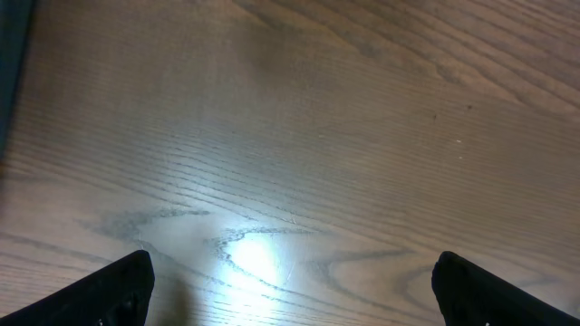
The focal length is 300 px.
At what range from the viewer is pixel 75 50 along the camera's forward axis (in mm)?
242

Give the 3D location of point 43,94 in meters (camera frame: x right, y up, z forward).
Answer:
(-0.210, 0.059, 0.246)

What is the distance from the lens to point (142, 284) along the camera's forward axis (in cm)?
9.1

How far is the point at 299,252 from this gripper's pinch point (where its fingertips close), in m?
0.220

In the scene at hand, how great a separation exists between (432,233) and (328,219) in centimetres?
11.9

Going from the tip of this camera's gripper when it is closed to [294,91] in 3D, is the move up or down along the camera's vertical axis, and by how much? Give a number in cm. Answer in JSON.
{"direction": "up", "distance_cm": 10.0}

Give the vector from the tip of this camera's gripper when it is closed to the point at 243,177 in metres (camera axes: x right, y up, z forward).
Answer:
(-0.046, 0.020, 0.187)

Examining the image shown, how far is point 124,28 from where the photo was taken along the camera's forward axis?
24.2cm

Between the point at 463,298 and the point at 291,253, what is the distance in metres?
0.240

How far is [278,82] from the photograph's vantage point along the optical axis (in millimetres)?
267

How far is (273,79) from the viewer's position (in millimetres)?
265

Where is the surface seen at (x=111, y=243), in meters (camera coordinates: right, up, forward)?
(-0.174, -0.077, 0.281)

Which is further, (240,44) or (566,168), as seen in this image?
(566,168)

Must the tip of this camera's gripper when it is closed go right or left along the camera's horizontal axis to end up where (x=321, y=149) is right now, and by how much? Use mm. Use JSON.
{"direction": "right", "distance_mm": 29}

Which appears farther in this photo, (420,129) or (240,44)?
(420,129)

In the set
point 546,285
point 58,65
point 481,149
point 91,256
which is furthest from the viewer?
point 546,285

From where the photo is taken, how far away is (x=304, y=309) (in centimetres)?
32.4

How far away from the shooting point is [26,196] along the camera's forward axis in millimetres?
263

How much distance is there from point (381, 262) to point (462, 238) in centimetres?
9.5

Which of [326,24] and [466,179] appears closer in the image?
[326,24]

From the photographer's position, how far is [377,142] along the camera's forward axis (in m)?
0.290

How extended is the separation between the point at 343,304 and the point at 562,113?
0.311m

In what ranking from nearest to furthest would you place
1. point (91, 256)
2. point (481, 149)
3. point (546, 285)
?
point (91, 256), point (481, 149), point (546, 285)

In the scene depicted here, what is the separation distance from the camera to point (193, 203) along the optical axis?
0.282 meters

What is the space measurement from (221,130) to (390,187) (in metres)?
0.177

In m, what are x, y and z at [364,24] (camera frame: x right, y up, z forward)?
(0.066, 0.125, 0.264)

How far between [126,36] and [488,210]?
1.304ft
